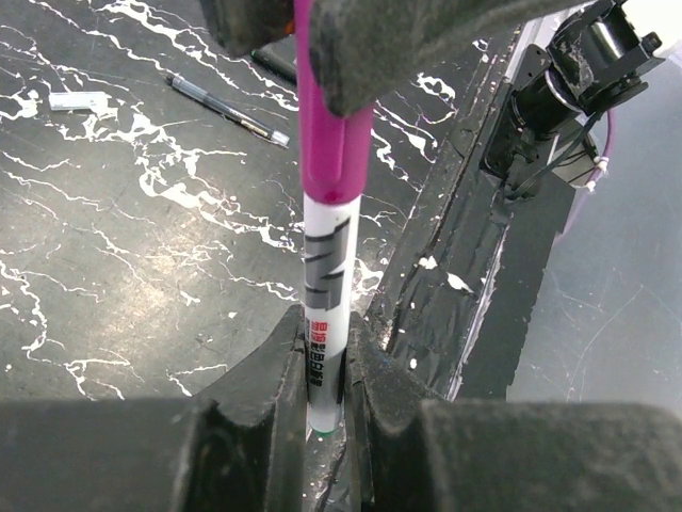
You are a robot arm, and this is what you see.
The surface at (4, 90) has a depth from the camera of 35.0 centimetres.
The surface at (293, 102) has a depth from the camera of 43.2 centimetres.
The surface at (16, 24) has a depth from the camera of 36.8 centimetres.
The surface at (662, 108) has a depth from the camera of 61.4 centimetres.
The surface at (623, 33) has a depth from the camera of 38.7 centimetres.
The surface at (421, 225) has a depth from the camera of 44.2 centimetres.
